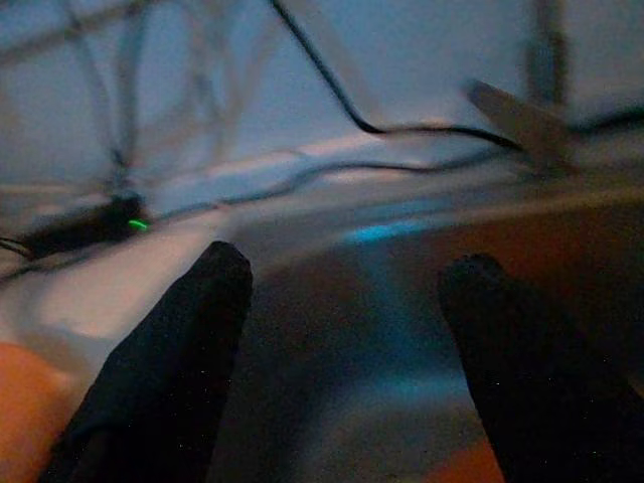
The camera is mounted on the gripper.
How far away from the viewer does the point at column 137, row 53 sit, in centimetres? Number only.
Answer: 34.6
Which has more distance from the camera: the point at column 393, row 155 or the point at column 482, row 258?
Answer: point at column 393, row 155
how far away is the point at column 633, row 421 from the camera in this shot
Answer in centimetres. Number only.
Answer: 5.5
Tell me the distance from the viewpoint to the point at column 244, row 148. Answer in centimetres. Number only.
Answer: 38.7
